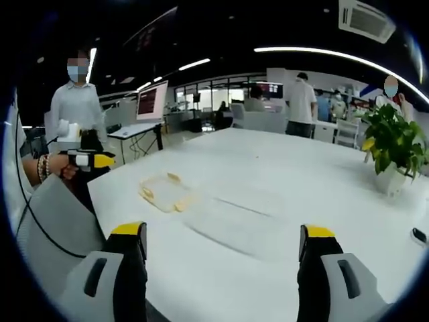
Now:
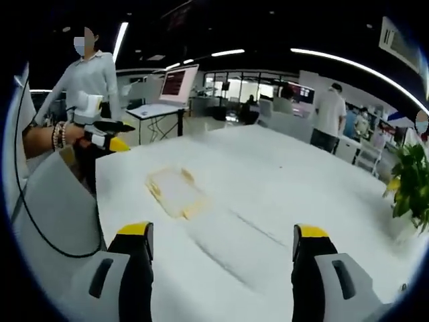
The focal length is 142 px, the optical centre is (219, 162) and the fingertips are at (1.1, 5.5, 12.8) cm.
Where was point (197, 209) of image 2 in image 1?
[188, 202]
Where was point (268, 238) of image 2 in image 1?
[262, 216]
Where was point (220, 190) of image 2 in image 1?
[206, 184]
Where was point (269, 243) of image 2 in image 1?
[263, 218]
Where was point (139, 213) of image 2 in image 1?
[134, 217]
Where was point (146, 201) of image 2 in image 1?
[140, 206]
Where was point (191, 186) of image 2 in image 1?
[179, 186]
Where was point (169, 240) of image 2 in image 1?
[167, 231]
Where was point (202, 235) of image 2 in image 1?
[196, 222]
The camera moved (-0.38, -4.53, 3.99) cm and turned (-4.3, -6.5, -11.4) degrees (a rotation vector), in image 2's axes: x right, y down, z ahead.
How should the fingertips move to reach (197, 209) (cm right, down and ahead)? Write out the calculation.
In image 1: (188, 202)
Lens distortion: small
With the camera's turn undone = (188, 202) rotated by (4.3, 6.5, 11.4) degrees = (199, 185)
Parallax in y = 185 - 209 = -24 px
Pixels from centre = 185 - 162 = 23 px
Depth = (focal length * move down - pixels from centre * move ahead) / parallax = (142 * (-4.53) - 23 * 3.99) / (-24) = (-643.26 - 91.77) / (-24) = -735.03 / (-24) = 30.6 cm
Right of the camera ≈ -5.0 cm
Down from the camera ≈ 10.4 cm
From the fingertips = (right, down, depth) - fingertips = (-5.0, 10.4, 30.6) - (1.1, 5.5, 12.8) = (-6.1, 4.9, 17.8) cm
Between the fingers? no
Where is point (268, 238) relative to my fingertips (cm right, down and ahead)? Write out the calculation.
In image 1: (262, 216)
Lens distortion: too large to triangulate
Depth ≈ 24.3 cm
Right of the camera ≈ 9.7 cm
Down from the camera ≈ 15.1 cm
From the fingertips = (right, down, depth) - fingertips = (9.7, 15.1, 24.3) - (1.1, 5.5, 12.8) = (8.6, 9.6, 11.5) cm
Between the fingers? no
